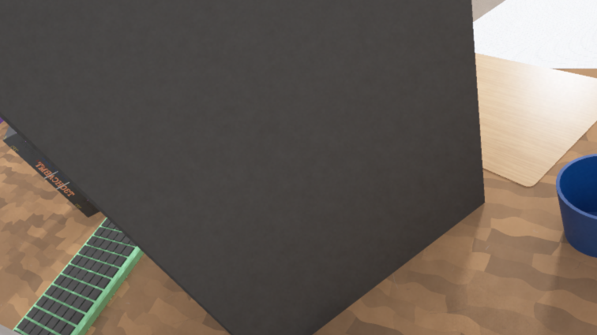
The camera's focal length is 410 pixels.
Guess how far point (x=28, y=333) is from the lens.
~0.586 meters

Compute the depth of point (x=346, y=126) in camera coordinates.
~0.333 meters

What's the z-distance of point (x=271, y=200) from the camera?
~0.332 meters

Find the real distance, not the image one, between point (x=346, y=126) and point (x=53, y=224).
~0.705 meters

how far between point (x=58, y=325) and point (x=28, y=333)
~0.054 meters

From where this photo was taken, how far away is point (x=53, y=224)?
~0.795 meters

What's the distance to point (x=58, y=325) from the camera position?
~0.576 meters

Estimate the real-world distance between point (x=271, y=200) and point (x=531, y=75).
~0.498 meters

